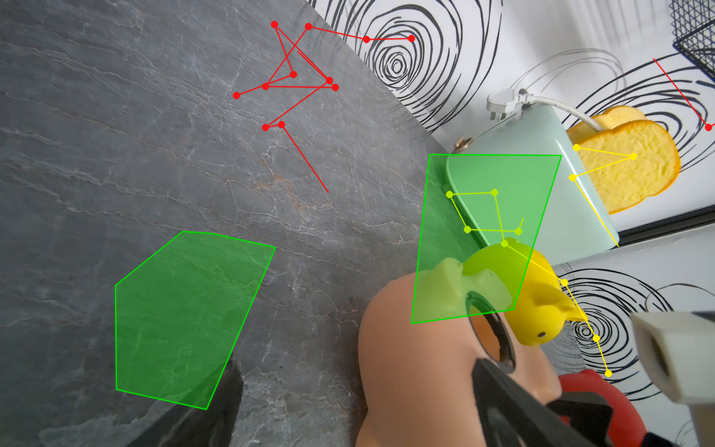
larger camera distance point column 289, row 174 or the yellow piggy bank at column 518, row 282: the yellow piggy bank at column 518, row 282
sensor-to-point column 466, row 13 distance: 38.4 centimeters
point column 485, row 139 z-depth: 37.6 centimeters
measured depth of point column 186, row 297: 13.3 centimeters
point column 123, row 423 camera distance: 10.4 centimeters
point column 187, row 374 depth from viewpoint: 12.3 centimeters
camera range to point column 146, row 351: 11.6 centimeters
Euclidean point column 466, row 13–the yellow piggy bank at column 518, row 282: 38.0 centimeters
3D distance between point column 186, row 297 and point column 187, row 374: 3.5 centimeters
